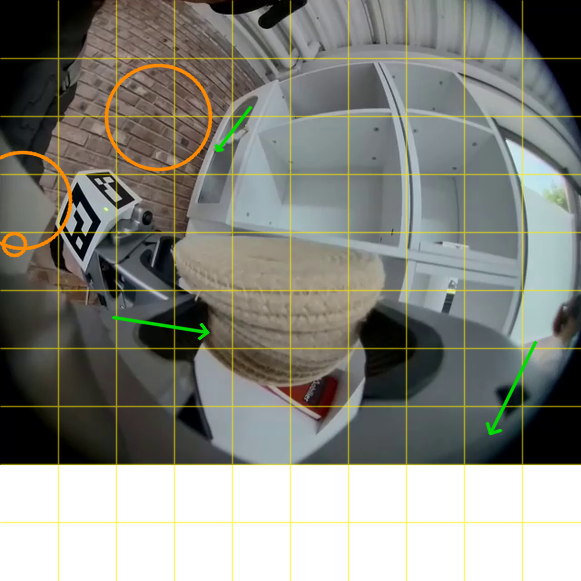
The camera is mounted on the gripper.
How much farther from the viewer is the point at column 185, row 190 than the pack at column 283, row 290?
0.527m
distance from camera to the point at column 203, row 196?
0.460m
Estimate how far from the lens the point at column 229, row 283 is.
0.049m
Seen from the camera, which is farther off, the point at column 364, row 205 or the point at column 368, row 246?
the point at column 364, row 205
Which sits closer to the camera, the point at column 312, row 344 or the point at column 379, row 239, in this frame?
the point at column 312, row 344
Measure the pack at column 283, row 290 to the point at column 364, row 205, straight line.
0.485m
